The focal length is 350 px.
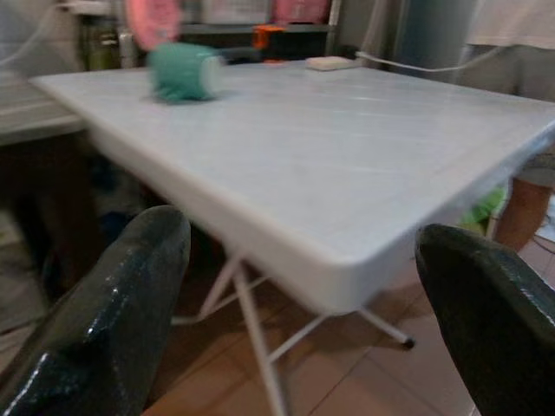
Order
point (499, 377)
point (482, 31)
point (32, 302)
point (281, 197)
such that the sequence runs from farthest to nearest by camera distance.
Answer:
point (482, 31) > point (32, 302) > point (281, 197) > point (499, 377)

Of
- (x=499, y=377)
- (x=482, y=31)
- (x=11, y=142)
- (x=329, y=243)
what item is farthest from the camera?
(x=482, y=31)

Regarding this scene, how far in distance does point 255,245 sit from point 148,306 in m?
0.184

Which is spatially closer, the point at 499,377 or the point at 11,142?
the point at 499,377

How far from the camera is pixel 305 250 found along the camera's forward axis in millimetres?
227

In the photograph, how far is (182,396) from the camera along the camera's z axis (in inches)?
33.04

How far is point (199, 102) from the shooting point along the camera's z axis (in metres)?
0.545

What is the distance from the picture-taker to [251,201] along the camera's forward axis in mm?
279

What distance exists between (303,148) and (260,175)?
0.280ft

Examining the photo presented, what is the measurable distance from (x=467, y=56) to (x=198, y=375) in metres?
1.141

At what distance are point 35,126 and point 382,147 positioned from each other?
423 millimetres

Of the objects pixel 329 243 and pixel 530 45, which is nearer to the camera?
pixel 329 243

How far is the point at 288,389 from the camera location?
33.99 inches

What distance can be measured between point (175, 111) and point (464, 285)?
0.486 meters

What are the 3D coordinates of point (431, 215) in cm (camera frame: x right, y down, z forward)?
(11.8, 0.8, 27.5)

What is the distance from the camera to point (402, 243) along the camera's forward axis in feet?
0.820

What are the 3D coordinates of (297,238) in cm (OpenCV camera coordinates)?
(1.1, 2.3, 23.7)

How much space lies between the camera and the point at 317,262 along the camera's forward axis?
0.219 m

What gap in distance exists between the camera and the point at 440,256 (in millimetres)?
86

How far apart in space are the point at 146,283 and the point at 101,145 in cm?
44.7

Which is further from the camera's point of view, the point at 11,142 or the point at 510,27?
the point at 510,27

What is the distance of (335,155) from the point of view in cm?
37.2

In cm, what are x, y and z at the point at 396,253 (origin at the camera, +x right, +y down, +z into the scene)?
(8.1, 3.4, 24.5)
